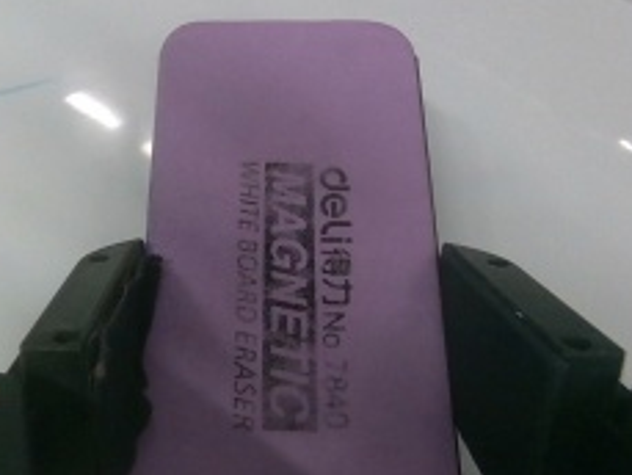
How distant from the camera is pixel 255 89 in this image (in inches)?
4.00

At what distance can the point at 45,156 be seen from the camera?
134 mm

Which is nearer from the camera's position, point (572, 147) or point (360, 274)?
point (360, 274)

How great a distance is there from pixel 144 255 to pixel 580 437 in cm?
6.2

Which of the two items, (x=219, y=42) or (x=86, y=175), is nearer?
(x=219, y=42)

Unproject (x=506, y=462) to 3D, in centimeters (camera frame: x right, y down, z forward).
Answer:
(2.4, 2.8, 7.8)

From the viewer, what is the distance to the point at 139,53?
147mm

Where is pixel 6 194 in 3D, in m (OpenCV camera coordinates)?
(-0.070, -0.010, 0.129)

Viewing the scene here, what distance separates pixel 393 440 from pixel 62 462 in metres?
0.044

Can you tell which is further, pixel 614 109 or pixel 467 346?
pixel 614 109

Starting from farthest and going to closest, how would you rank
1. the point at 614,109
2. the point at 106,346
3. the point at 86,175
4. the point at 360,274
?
the point at 614,109
the point at 86,175
the point at 360,274
the point at 106,346

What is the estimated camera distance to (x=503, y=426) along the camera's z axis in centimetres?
7.8

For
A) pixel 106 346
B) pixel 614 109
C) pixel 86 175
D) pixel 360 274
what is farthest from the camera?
pixel 614 109

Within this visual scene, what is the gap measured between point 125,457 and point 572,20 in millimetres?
152

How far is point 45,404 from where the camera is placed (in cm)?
6.4

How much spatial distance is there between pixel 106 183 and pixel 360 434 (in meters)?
0.083

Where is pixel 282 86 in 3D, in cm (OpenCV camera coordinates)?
(-0.6, -2.5, 10.2)

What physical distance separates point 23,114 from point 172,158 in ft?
0.210

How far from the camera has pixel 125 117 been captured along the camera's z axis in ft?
0.459

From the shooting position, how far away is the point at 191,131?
9.8cm

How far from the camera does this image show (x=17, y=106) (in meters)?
0.137

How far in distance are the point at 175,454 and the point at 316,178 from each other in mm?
47

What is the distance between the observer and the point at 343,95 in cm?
10.3
